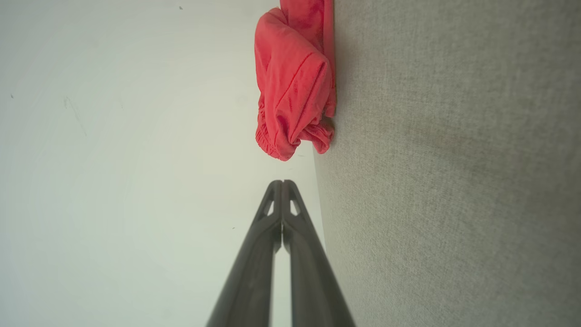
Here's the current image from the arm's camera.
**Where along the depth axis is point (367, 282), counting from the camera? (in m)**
Around 0.224 m

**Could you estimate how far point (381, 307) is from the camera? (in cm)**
Around 20.1 cm

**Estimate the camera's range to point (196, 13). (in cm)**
Around 41.9 cm

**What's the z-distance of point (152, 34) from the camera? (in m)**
Around 0.425 m

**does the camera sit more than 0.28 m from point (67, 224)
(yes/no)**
Yes

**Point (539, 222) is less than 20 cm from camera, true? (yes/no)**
Yes

